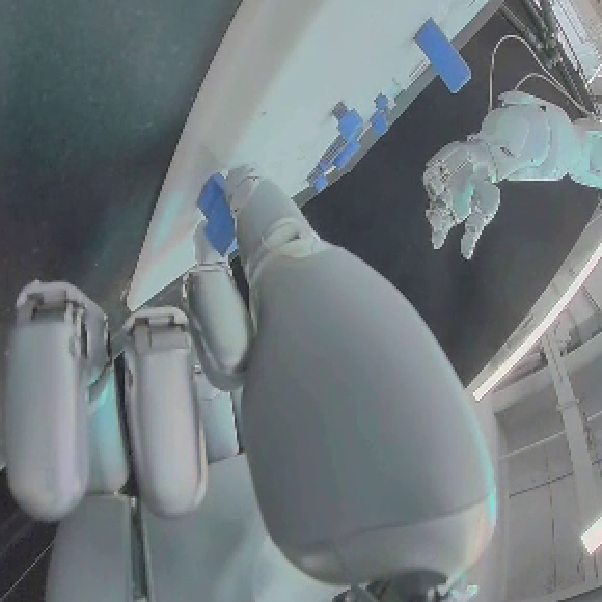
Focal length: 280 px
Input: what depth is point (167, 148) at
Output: About 85mm
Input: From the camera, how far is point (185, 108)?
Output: About 77mm
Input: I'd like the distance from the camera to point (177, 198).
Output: About 106mm
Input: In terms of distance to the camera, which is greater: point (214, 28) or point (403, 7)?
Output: Point (403, 7)
